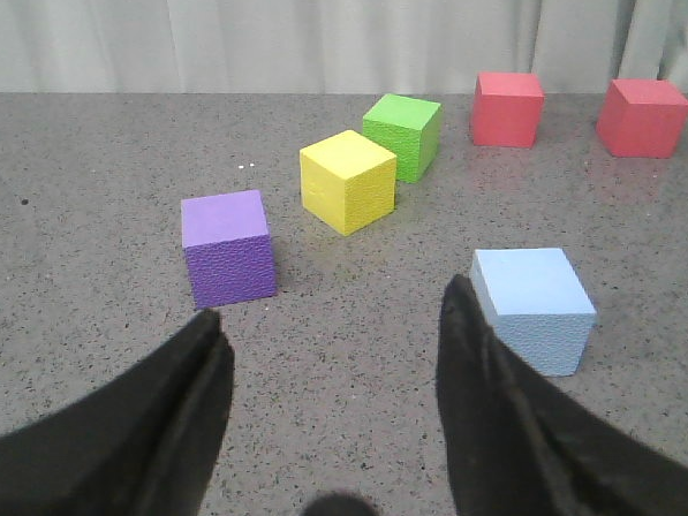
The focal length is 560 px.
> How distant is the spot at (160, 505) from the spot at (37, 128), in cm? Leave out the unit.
67.4
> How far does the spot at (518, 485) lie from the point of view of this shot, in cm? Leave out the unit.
8.4
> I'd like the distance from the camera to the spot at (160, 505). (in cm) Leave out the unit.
8.4
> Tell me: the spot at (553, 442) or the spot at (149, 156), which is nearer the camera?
spot at (553, 442)
